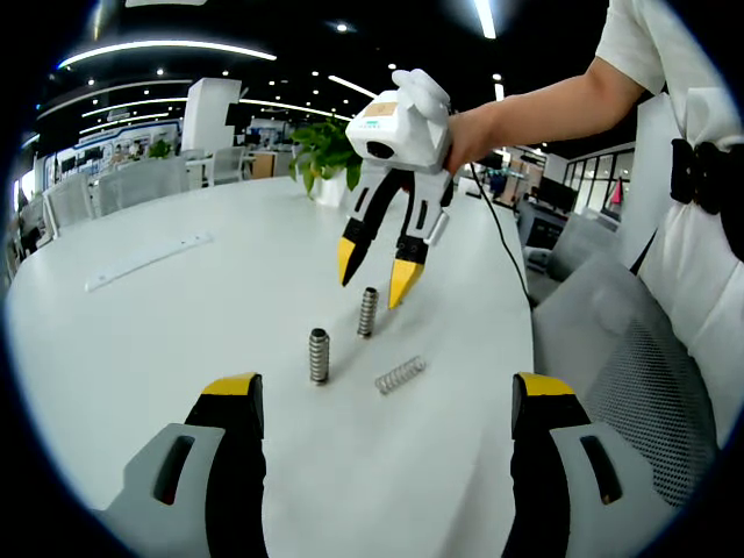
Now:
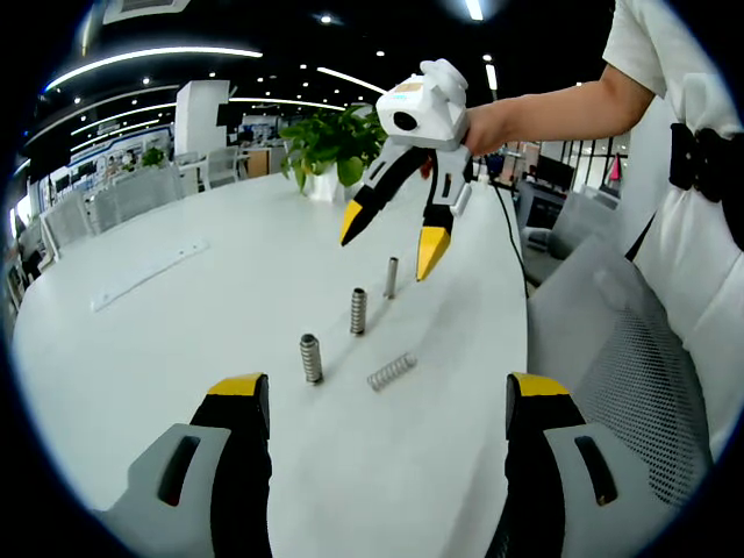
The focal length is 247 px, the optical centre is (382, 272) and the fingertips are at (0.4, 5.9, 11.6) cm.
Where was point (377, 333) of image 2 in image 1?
[384, 336]
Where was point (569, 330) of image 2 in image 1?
[572, 343]
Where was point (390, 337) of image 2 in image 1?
[397, 341]
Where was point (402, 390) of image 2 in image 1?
[409, 394]
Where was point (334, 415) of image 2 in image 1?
[338, 416]
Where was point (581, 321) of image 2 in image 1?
[585, 333]
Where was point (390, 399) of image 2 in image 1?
[396, 403]
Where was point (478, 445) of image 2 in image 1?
[476, 448]
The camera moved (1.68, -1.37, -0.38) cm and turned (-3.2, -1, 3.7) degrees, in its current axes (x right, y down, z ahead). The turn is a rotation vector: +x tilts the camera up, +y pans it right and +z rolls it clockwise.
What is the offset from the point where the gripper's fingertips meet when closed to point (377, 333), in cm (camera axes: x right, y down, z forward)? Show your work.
Same point in image 1: (384, 336)
Lens distortion: small
Without the rotation = (384, 336) rotated by (3.2, 1, -3.7) degrees = (392, 321)
Shift in x = 392 - 377 = 15 px
Pixels from centre = 392 - 382 = 10 px
Depth = (focal length * move right - pixels from centre * move ahead) / shift = (247 * 1.68 - 10 * (-0.38)) / 15 = (414.96 - (-3.8)) / 15 = 418.76 / 15 = 27.9 cm
Right of the camera = (x - centre x) * depth / focal length = (377 - 382) * 27.9 / 247 = -0.6 cm
Down from the camera = (y - centre y) * depth / focal length = (333 - 272) * 27.9 / 247 = 6.9 cm
From the fingertips = (right, down, depth) - fingertips = (-0.6, 6.9, 27.9) - (0.4, 5.9, 11.6) = (-1.0, 1.0, 16.3) cm
Would closing now pinch that exact spot? no
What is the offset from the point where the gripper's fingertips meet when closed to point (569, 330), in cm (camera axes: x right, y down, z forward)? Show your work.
Same point in image 1: (572, 343)
Lens distortion: large, but it has little effect on this depth
Without the rotation = (572, 343) rotated by (3.2, 1, -3.7) degrees = (580, 317)
Shift in y = 317 - 330 = -13 px
Pixels from centre = 317 - 272 = 45 px
Depth = (focal length * move down - pixels from centre * move ahead) / shift = (247 * (-1.37) - 45 * (-0.38)) / (-13) = (-338.39 - (-17.1)) / (-13) = -321.29 / (-13) = 24.7 cm
Right of the camera: about 24.3 cm
Down from the camera: about 7.6 cm
From the fingertips = (right, down, depth) - fingertips = (24.3, 7.6, 24.7) - (0.4, 5.9, 11.6) = (23.9, 1.7, 13.1) cm
Would closing now pinch that exact spot? no
